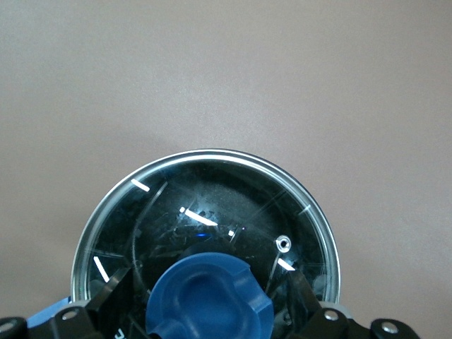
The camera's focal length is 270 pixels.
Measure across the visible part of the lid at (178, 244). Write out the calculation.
Actual span ~ 16.5 cm
Endpoints: (78, 244), (334, 244)
Span in pixels = 334 - 78 = 256 px
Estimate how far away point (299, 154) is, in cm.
26.6
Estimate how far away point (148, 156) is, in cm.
25.8
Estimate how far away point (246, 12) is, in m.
0.265
